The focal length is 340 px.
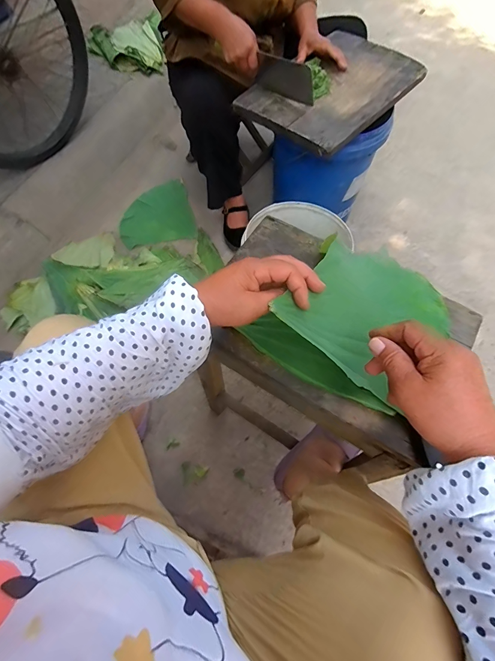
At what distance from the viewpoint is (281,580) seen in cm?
35.4

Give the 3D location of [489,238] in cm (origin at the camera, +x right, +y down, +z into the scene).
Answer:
(81.3, -30.8, 114.2)

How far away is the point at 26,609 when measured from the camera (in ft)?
0.685

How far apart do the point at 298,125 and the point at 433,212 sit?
706 mm

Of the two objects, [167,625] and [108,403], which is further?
[108,403]

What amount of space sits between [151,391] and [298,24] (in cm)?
110.1

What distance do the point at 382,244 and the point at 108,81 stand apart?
1.351m

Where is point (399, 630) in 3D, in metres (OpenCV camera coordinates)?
(0.109, 0.215, 0.244)

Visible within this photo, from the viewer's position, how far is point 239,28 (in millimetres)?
774

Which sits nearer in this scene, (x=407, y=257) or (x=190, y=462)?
(x=190, y=462)

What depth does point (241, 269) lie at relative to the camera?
1.180ft

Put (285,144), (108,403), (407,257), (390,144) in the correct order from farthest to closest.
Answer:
(390,144), (407,257), (285,144), (108,403)

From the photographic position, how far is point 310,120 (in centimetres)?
81.0

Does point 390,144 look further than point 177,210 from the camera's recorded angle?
Yes

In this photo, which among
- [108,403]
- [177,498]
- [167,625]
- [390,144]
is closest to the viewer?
[167,625]

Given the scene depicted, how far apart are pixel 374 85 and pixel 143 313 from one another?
3.018 feet

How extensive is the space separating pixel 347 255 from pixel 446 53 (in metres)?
2.133

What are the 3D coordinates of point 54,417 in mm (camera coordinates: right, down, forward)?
(-174, 79, 307)

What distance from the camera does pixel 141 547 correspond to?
343 millimetres

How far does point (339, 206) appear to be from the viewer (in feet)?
3.462

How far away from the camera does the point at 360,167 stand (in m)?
0.938

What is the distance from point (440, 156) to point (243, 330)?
1482 millimetres

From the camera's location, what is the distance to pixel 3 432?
282 mm
